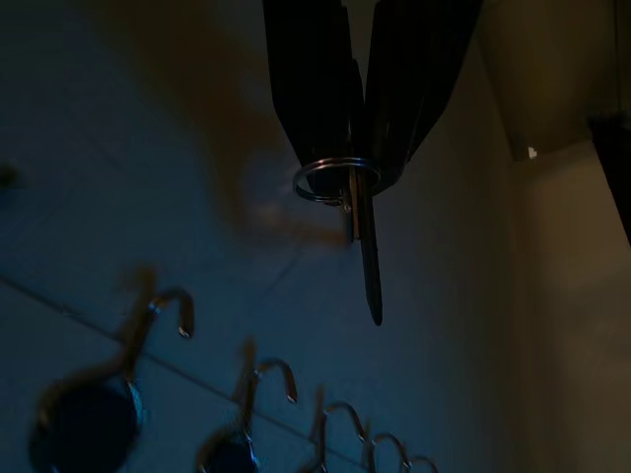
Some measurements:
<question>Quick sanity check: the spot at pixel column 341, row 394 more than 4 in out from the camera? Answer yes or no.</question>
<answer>Yes.</answer>
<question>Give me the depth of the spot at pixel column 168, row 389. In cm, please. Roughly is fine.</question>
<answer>Roughly 11 cm from the viewpoint.</answer>
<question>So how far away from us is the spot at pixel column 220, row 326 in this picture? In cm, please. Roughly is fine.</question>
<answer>That's 12 cm.</answer>
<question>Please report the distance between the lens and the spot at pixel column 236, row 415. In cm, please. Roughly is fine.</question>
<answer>The spot at pixel column 236, row 415 sits about 12 cm away.</answer>
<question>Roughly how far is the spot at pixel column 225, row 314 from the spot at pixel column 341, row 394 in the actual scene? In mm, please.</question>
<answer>It comes to 72 mm.</answer>
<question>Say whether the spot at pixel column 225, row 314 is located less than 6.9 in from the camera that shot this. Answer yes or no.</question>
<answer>Yes.</answer>
